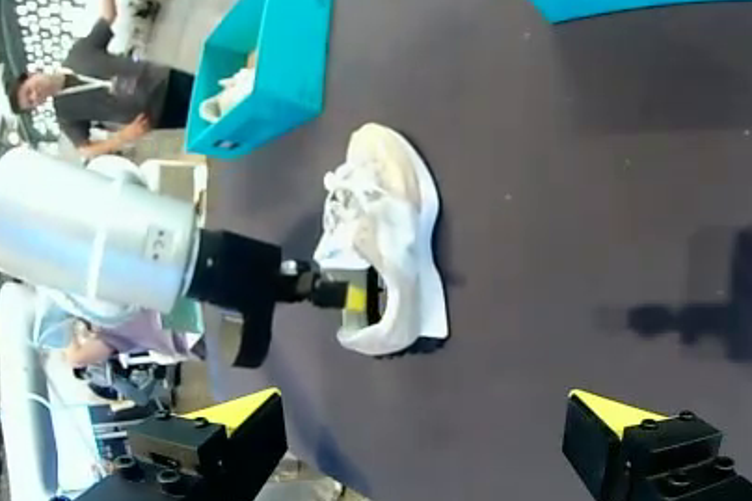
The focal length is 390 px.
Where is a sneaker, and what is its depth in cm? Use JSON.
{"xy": [382, 196], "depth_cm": 41.9}
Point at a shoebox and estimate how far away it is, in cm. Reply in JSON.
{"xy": [274, 30], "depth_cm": 54.0}
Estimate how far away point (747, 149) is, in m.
0.252
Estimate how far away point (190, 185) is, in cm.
213.1
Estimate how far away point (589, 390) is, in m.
0.347
